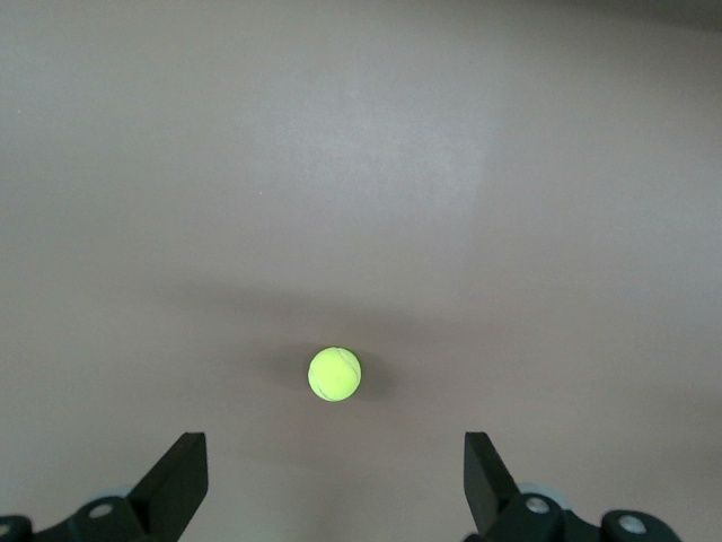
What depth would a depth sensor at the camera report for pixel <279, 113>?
50.6 cm.
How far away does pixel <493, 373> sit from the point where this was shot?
57.0 cm.
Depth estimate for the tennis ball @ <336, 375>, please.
52.2 cm.
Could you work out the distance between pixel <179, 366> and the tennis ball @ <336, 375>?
20.7 cm.
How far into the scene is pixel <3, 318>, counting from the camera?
54.0 cm.
